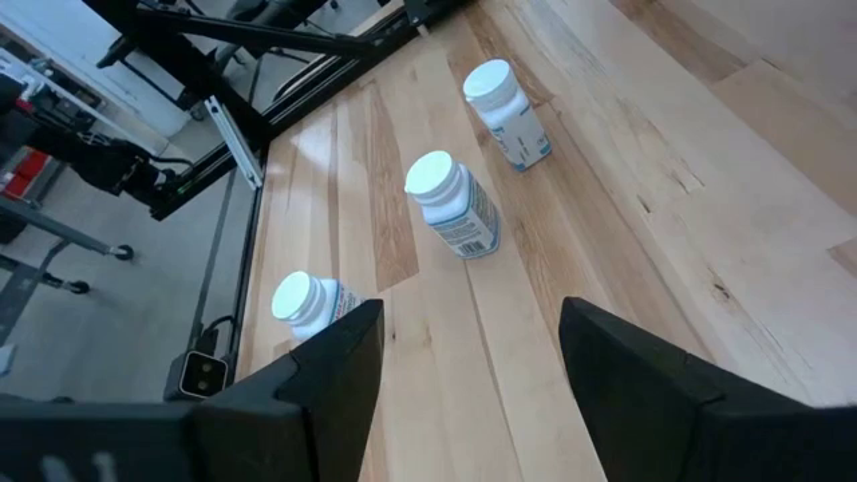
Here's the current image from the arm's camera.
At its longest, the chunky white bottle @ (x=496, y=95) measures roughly 92 mm.
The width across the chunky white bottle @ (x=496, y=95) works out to 37 mm.
